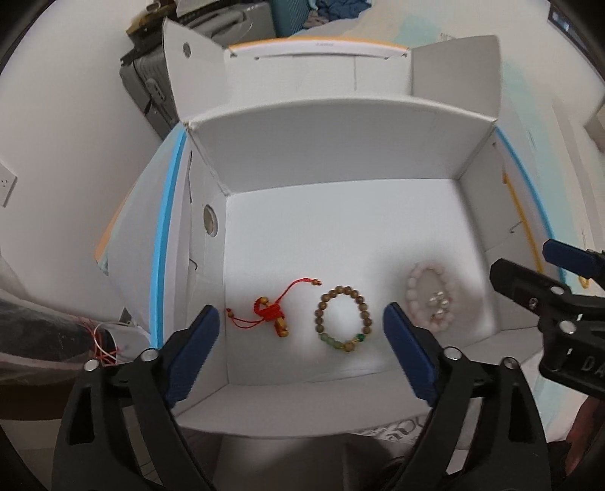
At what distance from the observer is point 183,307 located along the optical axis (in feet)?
0.493

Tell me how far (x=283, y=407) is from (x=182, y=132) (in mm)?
233

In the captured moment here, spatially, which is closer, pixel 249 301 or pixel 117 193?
pixel 249 301

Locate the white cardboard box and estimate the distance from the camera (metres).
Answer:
(340, 234), 0.253 metres

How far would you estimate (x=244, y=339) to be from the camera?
8.68 inches

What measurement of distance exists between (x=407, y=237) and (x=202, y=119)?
245 mm

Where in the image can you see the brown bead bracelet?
(343, 318)

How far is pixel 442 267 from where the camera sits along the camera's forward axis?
0.227m

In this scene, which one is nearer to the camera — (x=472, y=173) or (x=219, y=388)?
(x=219, y=388)

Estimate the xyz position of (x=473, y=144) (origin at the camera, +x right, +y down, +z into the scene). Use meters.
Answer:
(0.213, -0.128, 0.206)

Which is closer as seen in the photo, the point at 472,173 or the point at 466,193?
the point at 472,173

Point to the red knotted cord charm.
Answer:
(273, 312)

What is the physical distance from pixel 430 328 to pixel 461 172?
8.50 inches

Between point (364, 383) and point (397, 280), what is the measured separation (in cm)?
11.3

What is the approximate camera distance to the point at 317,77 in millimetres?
324

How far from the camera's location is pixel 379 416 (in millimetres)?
101

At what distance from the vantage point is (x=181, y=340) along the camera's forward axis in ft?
0.251

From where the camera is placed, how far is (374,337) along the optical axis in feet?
0.699

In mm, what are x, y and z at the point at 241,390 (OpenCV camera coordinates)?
(-55, 132, 182)

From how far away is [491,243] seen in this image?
22.1cm
